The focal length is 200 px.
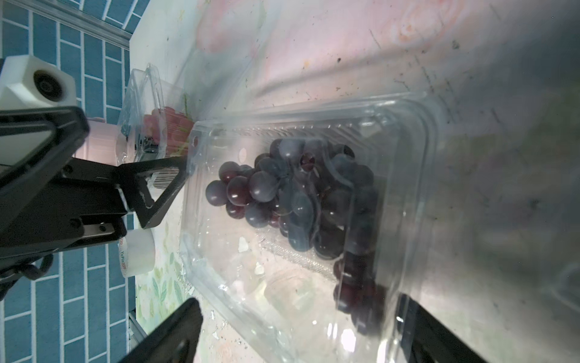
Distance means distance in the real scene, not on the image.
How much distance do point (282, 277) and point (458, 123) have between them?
166mm

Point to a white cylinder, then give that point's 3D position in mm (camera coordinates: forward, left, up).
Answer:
(140, 253), at (420, 312, -128)

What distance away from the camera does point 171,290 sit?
37.8 cm

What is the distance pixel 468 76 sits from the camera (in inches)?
4.37

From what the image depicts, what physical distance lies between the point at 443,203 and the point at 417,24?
0.103m

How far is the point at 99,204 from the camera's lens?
0.174 m

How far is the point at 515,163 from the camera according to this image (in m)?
0.100

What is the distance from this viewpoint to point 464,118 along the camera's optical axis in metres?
0.112

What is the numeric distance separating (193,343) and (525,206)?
0.166 metres

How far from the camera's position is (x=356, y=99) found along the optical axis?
15.0 centimetres

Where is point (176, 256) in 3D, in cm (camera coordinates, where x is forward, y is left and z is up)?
(36.0, 20.2, -11.6)

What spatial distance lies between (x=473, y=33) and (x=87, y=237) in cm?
29.9

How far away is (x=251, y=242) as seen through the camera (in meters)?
0.217

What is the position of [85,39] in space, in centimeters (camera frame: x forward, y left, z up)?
(53.3, 53.7, 35.8)

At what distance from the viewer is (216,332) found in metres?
0.278

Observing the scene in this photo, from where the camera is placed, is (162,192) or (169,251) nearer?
(162,192)

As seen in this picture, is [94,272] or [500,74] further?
[94,272]

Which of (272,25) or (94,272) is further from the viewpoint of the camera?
(94,272)

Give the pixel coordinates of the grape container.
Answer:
(417,176)
